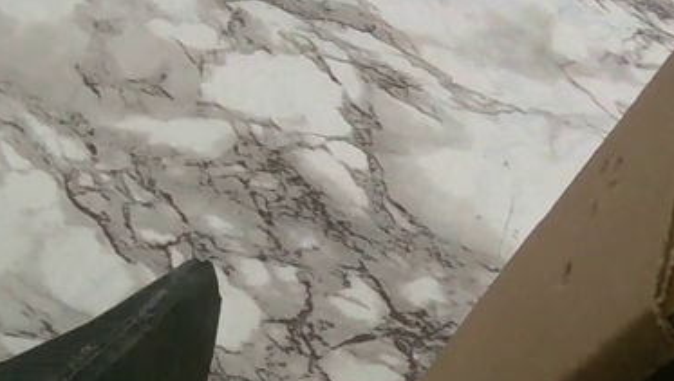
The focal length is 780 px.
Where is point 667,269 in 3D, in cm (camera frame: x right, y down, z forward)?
(3.0, 0.7, 6.9)

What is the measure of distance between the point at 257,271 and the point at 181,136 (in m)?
0.06

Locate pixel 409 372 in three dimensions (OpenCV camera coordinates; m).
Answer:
(0.024, 0.059, 0.255)

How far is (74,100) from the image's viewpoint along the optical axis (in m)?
0.29

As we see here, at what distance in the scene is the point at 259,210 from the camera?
10.95 inches

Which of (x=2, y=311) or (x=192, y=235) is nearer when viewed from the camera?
(x=2, y=311)

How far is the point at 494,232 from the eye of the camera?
295mm

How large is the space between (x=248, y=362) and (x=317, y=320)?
26 mm

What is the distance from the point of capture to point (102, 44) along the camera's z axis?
1.000ft

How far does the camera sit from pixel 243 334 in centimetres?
25.1

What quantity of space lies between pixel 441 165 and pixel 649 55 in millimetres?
148

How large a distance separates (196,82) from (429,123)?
9.3 centimetres

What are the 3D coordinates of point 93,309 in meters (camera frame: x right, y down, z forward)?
(-0.073, 0.036, 0.246)

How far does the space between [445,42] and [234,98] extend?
0.10m

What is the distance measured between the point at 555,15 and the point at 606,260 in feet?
1.04

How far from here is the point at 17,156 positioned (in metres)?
0.27

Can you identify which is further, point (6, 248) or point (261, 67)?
point (261, 67)

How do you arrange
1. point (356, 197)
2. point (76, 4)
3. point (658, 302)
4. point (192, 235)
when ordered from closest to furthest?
point (658, 302), point (192, 235), point (356, 197), point (76, 4)

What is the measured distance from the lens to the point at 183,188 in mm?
277

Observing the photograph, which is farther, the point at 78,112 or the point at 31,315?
the point at 78,112

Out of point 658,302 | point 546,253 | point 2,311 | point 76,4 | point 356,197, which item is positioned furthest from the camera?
point 76,4

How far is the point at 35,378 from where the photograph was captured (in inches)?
3.69

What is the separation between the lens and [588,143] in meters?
0.33
